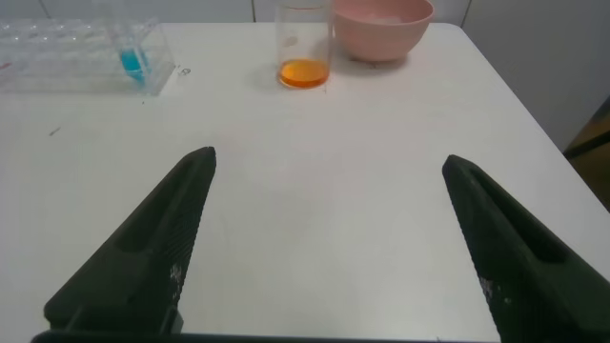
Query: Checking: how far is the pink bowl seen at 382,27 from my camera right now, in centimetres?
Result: I'd say 39.5 cm.
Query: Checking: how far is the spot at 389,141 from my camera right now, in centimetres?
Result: I'd say 34.9 cm.
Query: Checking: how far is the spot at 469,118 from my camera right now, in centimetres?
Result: I'd say 37.7 cm.
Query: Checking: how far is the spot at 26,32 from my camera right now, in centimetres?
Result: I'd say 41.4 cm.
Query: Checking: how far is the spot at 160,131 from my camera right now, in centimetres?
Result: I'd say 36.8 cm.
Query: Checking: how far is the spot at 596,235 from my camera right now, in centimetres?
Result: I'd say 26.1 cm.
